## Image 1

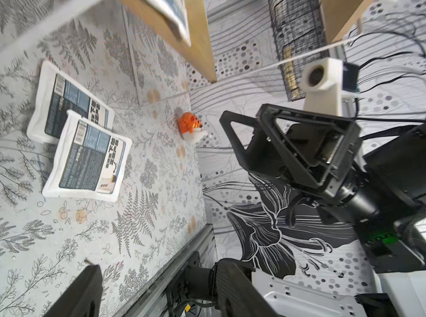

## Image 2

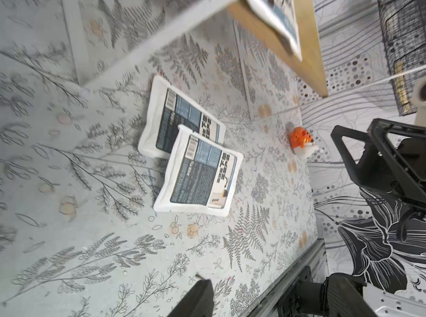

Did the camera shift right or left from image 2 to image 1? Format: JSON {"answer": "right"}
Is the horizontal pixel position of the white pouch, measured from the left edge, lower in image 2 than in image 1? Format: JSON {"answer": "no"}
